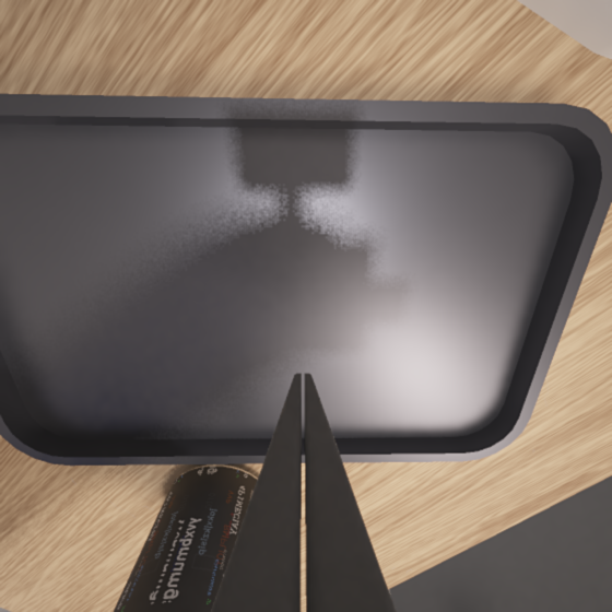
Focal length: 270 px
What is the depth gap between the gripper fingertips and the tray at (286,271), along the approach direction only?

about 52 millimetres

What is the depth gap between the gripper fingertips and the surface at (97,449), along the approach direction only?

about 41 millimetres

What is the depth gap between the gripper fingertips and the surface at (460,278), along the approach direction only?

about 52 millimetres

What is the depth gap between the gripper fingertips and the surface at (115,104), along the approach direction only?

about 40 millimetres

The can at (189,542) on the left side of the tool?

yep

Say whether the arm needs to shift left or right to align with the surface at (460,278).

right

